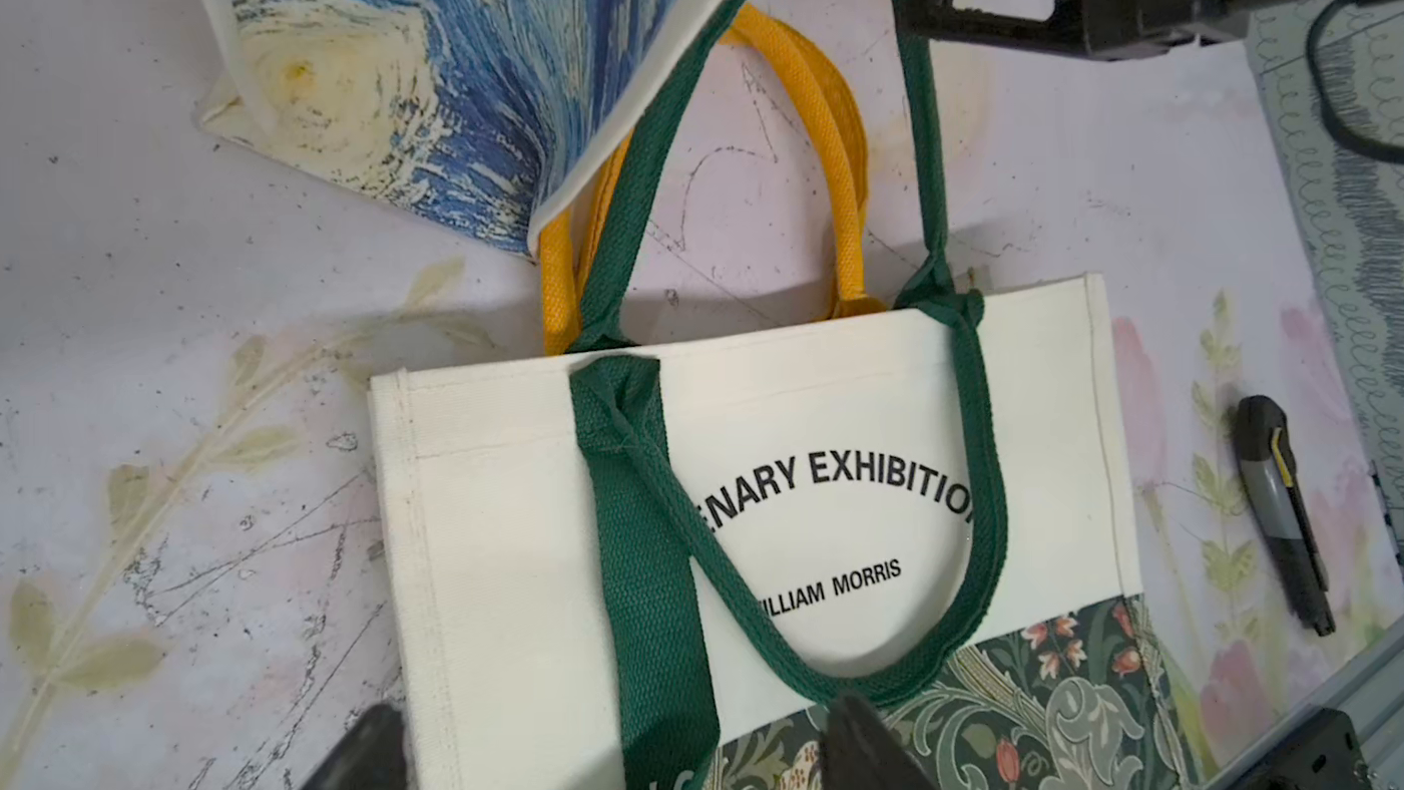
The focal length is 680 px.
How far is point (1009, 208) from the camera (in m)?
0.40
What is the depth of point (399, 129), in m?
0.25
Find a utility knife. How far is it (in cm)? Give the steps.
Pixel: (1281, 523)
Edges: (1250, 396), (1307, 628)
Size in pixels = sqrt((1307 - 1250)^2 + (628 - 396)^2) = 239 px
True size ≈ 14.9 cm
Distance from the camera = focal length * true size / size in pixels = 680 * 14.9 / 239 = 42.4 cm
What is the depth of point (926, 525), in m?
0.31
